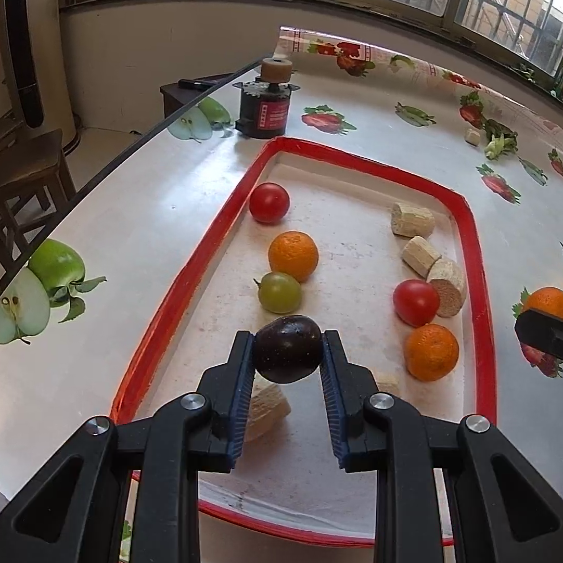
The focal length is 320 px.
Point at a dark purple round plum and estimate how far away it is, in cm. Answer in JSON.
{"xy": [288, 349], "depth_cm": 10.9}
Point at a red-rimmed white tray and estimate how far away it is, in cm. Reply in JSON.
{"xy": [480, 293], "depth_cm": 21.6}
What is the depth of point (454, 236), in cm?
28.7
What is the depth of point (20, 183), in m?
0.698
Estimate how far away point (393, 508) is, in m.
0.044
